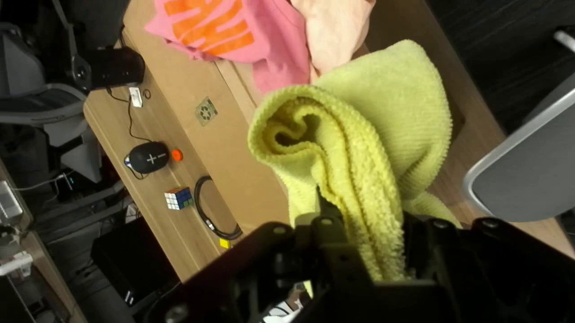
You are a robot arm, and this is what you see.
Let me know the depth of the point at (x=276, y=224). (in m) Just the number. Answer: 0.12
Let me know the depth of the black speaker at (x=148, y=157). (in m) Just the number. Answer: 1.03
Let me know the depth of the point at (x=402, y=17). (in m) Just the number. Answer: 0.56
Let me know the depth of the point at (x=147, y=212). (in m) Just the number. Answer: 1.31
Let me know the depth of the point at (x=18, y=257). (in m) Just the number. Answer: 2.38
Let me know the depth of the point at (x=128, y=203). (in m) Just the number. Answer: 2.94
1 meter: is the point at (x=77, y=26) farther than that from the camera? Reply YES or NO. Answer: YES
what is distance of the point at (x=64, y=184) to the camera
(in m) Just the number. Answer: 2.55
